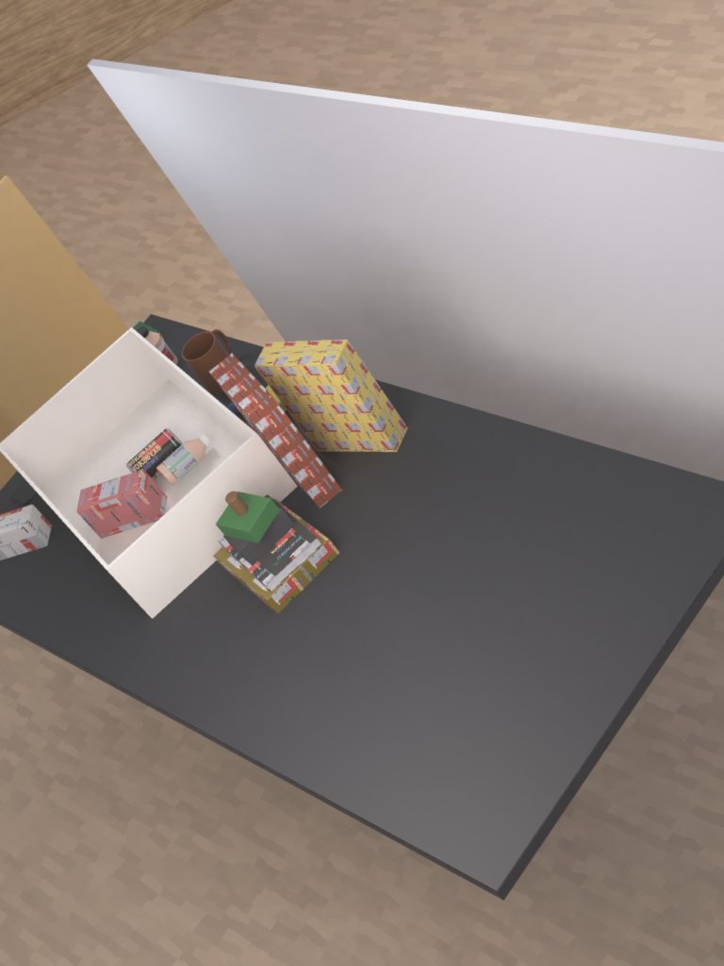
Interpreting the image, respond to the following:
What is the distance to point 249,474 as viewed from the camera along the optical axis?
3.618 metres

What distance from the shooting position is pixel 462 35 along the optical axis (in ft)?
19.608

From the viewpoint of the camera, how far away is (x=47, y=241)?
4943 millimetres

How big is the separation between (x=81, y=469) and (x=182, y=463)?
33.5 cm

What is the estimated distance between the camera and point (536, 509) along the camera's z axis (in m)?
3.339

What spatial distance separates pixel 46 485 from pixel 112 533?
0.303 metres

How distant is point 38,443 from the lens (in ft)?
13.216

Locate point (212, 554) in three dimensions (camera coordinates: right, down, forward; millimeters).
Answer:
(-303, 144, 3655)

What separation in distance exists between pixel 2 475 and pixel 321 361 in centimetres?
182.8

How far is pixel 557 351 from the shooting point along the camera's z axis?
3762 mm

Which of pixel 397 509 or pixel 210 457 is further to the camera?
pixel 210 457

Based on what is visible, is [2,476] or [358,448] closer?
[358,448]

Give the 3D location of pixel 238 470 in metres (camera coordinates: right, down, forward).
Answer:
(-0.248, -0.025, 3.598)

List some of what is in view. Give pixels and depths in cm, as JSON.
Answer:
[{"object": "bottle", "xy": [184, 459], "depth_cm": 385.1}, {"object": "box", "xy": [122, 504], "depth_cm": 379.3}]

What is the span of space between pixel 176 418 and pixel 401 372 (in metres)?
0.625

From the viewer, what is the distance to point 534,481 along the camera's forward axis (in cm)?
338.8

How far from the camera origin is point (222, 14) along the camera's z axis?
6.856 m

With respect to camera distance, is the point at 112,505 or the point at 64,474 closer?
the point at 112,505
